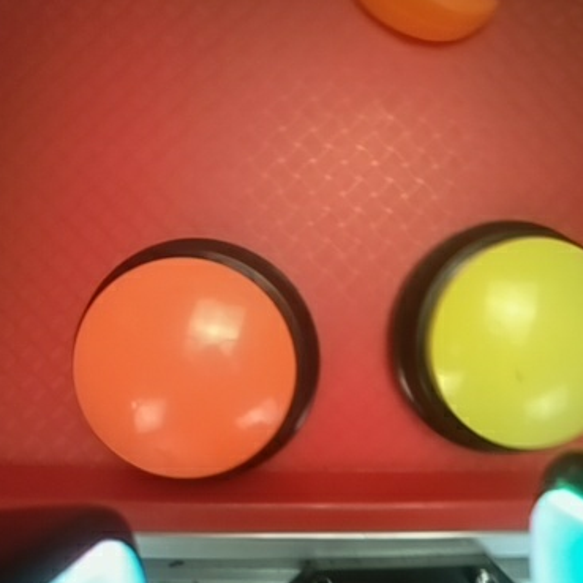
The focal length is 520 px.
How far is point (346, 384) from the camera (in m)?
0.20
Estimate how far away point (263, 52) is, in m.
0.19
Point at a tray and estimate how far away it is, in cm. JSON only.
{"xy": [68, 119], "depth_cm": 18.5}
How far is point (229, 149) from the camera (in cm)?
19.1
